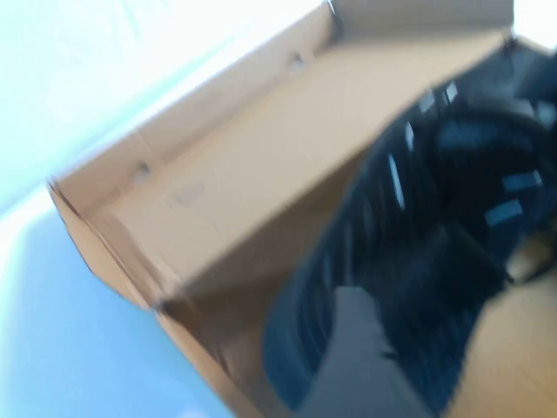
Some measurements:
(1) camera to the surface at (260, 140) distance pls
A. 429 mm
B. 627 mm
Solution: A
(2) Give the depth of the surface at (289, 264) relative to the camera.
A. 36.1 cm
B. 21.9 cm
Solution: A
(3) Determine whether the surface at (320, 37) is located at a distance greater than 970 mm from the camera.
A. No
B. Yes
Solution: A
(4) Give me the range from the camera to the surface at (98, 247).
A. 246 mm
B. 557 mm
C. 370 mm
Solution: C
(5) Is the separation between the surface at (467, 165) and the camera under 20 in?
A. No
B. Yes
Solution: B
